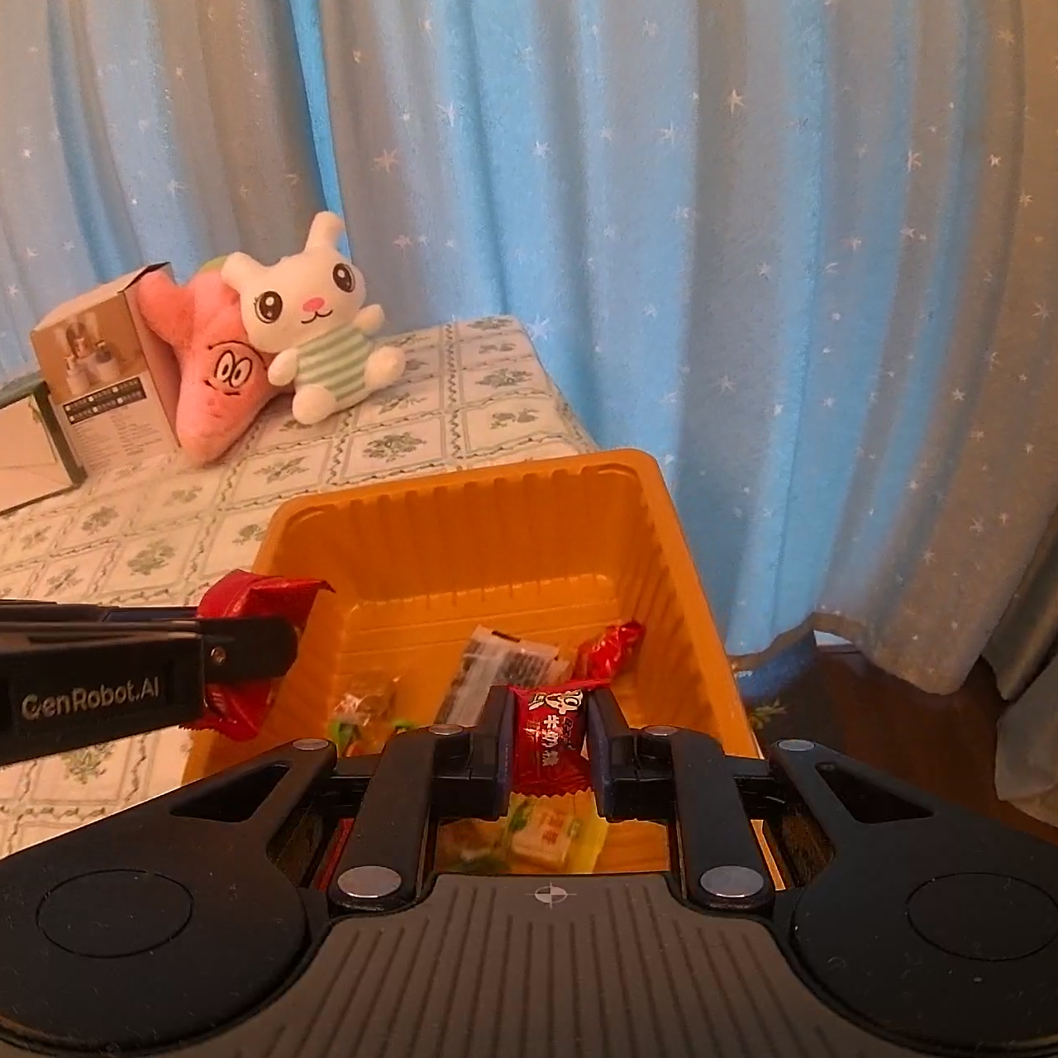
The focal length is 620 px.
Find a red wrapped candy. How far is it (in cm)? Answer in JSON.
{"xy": [612, 649], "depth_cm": 29.1}
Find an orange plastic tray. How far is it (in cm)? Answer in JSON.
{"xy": [468, 497], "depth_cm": 33.8}
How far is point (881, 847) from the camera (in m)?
0.058
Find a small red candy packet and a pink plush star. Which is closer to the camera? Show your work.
Small red candy packet: pixel (546, 741), depth ≈ 12.9 cm
Pink plush star: pixel (217, 371), depth ≈ 52.5 cm
Compare the depths: 12.9 < 52.5
Closer: small red candy packet
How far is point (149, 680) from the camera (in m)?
0.098
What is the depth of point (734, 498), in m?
0.905
